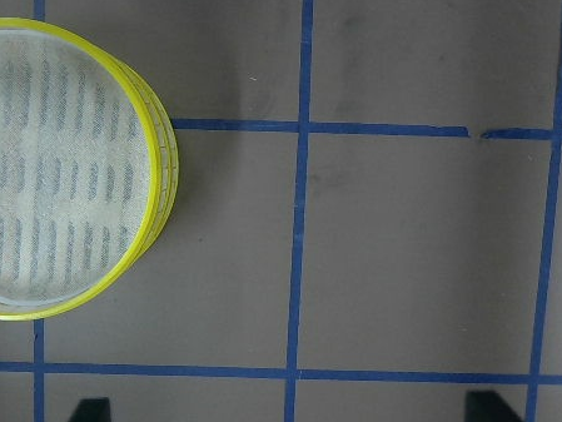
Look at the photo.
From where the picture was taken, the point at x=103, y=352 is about 55 cm away.
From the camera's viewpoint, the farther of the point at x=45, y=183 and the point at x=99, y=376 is the point at x=99, y=376.
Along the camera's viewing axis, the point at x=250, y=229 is 55 cm out.
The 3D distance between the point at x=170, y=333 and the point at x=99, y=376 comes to 8 cm.
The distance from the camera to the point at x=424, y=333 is 57 cm.
